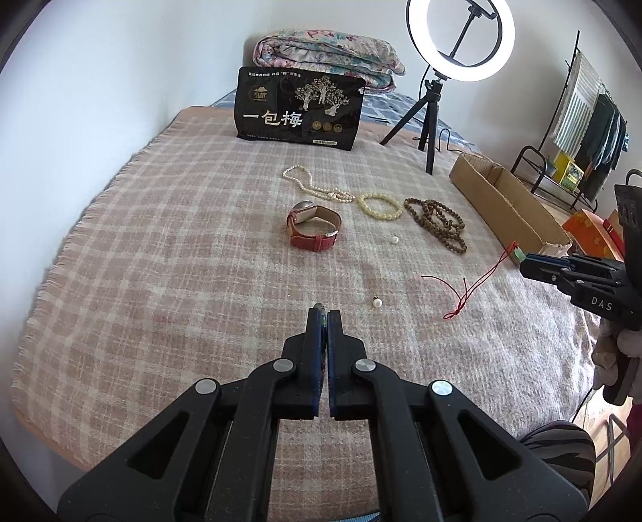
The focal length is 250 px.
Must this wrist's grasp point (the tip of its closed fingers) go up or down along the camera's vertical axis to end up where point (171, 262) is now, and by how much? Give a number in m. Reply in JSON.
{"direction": "up", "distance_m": 0.025}

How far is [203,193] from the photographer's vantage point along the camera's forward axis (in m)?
0.296

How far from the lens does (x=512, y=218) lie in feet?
0.978

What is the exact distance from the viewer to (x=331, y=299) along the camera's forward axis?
0.226 m

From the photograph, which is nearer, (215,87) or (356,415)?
(356,415)

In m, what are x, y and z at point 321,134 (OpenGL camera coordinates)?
(-0.001, 0.224, -0.429)

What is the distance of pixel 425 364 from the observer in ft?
0.629

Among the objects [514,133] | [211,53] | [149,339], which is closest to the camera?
[149,339]

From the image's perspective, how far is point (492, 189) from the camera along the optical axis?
0.331 metres

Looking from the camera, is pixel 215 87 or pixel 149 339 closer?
pixel 149 339

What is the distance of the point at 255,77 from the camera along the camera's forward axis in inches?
13.96

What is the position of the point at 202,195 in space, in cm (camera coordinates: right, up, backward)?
(-15.6, 7.5, -29.2)

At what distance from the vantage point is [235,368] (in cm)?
16.7

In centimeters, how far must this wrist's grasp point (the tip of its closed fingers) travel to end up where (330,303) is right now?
9.3

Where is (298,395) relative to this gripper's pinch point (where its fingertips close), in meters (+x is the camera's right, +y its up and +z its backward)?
(-0.007, -0.009, 0.063)

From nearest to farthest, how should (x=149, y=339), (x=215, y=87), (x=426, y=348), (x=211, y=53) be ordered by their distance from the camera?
(x=149, y=339) < (x=426, y=348) < (x=211, y=53) < (x=215, y=87)

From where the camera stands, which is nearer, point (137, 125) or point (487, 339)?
point (487, 339)

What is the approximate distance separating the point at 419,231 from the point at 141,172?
17.24 inches

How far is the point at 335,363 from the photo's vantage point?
0.082m

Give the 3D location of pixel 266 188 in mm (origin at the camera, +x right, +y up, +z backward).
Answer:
(-74, 87, -321)

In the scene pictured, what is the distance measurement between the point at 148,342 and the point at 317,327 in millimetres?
163

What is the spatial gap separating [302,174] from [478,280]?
289 millimetres

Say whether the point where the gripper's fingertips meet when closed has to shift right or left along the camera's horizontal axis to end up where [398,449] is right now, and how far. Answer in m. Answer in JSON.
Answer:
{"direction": "right", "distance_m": 0.018}

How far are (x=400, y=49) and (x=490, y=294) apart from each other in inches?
68.15

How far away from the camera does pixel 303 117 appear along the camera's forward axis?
411 millimetres

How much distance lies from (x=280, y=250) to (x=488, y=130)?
7.311ft

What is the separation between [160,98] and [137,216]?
346 mm
